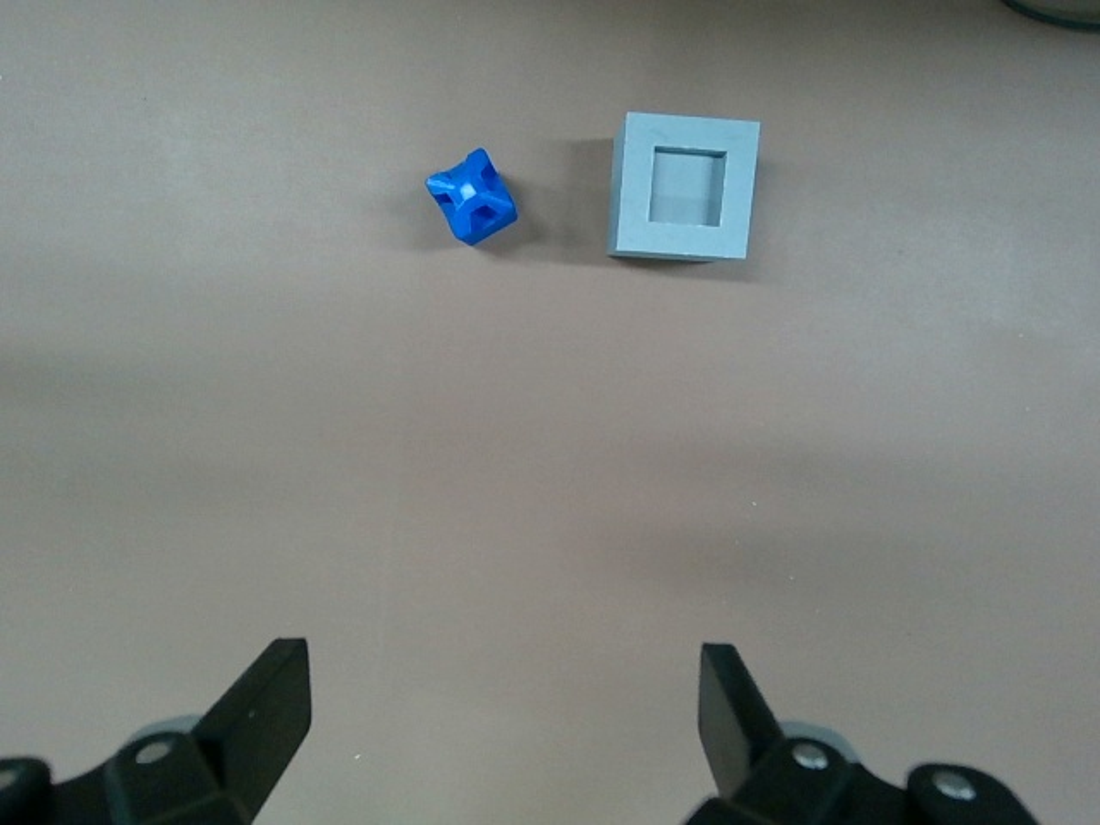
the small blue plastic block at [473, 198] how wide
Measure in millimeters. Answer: roughly 46 millimetres
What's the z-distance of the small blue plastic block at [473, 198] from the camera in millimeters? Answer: roughly 432 millimetres
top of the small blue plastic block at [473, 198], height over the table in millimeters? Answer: roughly 91 millimetres
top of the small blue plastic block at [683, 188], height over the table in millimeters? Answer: roughly 78 millimetres
